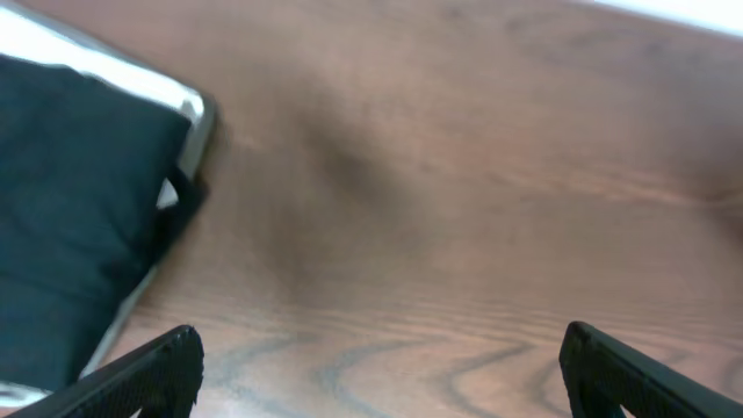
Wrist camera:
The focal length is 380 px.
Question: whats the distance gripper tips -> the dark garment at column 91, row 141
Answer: 24.1 cm

